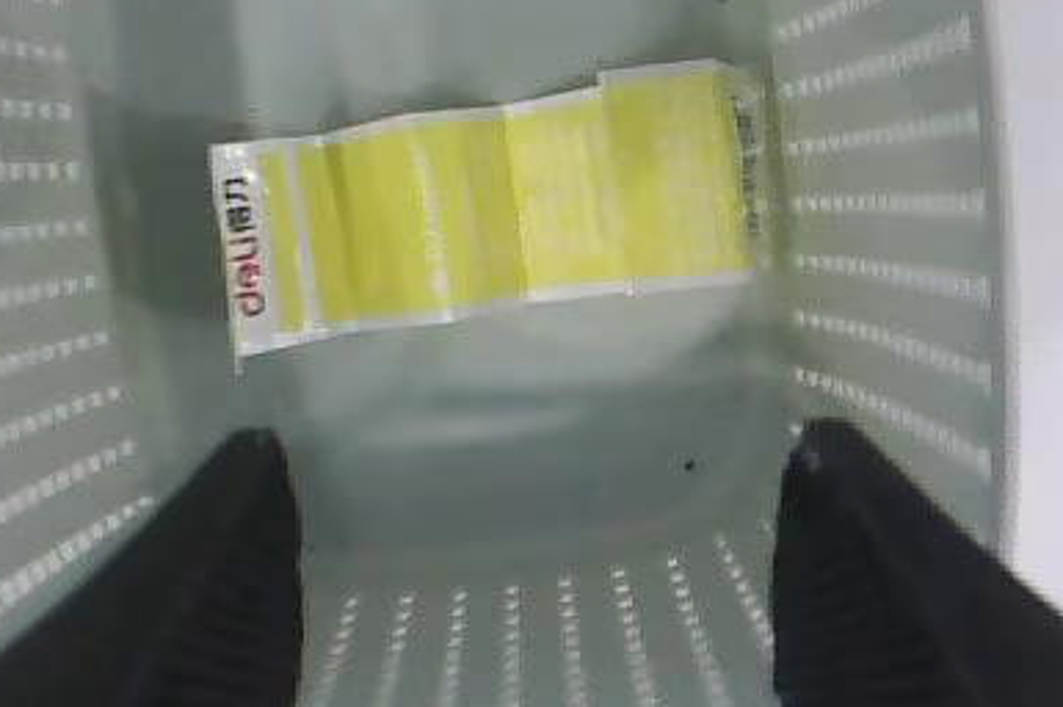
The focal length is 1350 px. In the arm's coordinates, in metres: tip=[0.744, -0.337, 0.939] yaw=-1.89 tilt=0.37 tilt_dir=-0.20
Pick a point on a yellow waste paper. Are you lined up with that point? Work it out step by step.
Yellow waste paper: at (495, 222)
Spot straight below the gripper: (546, 273)
Offset right in the picture ≈ -0.009 m
Offset up in the picture ≈ 0.010 m
Picture right, in the arm's axes = (cos(yaw), sin(yaw)) = (cos(-1.89), sin(-1.89)) = (-0.314, -0.949)
Picture up, in the arm's axes = (-sin(yaw), cos(yaw)) = (0.949, -0.314)
Move = offset right · picture right + offset up · picture up = -0.009 · (-0.314, -0.949) + 0.010 · (0.949, -0.314) = (0.012, 0.005) m
New position = tip + move = (0.744, -0.337) + (0.012, 0.005) = (0.756, -0.332) m
Distance to move = √(0.012² + 0.005²) = 0.013 m
Lined up (within 0.02 m)? 0.013 < 0.02, so yes
